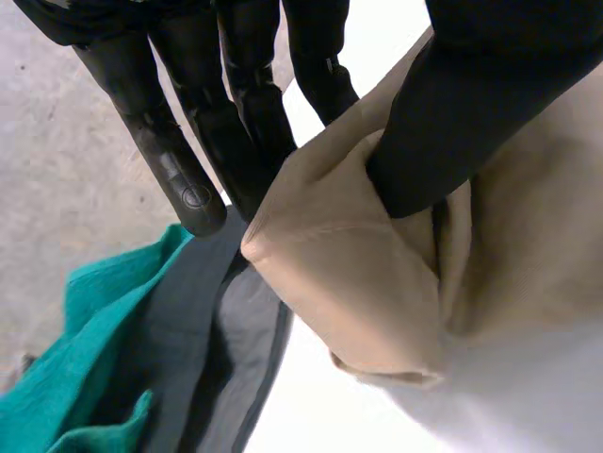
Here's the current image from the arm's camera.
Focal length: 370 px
distance from camera to point (515, 438): 0.106 m
point (66, 330) z distance from camera: 0.280 m
range to point (73, 404): 0.223 m
proximity winner point (256, 281) vs point (30, 116): point (256, 281)
point (118, 133) z distance from camera: 0.555 m
depth reading for point (6, 128): 0.499 m
